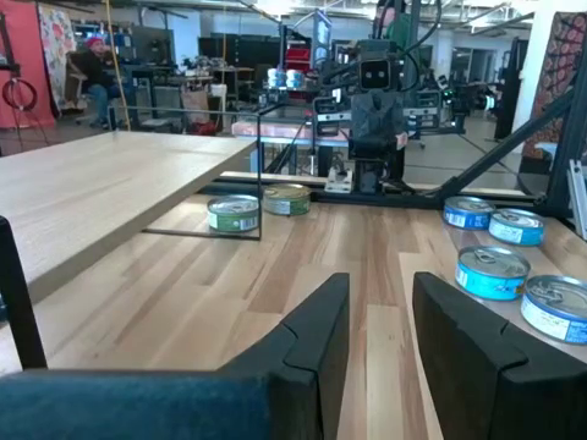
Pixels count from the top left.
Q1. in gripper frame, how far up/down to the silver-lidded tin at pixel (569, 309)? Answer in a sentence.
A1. You'd move 6.3 inches down.

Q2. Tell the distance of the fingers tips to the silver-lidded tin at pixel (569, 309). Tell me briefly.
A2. 14.1 inches.

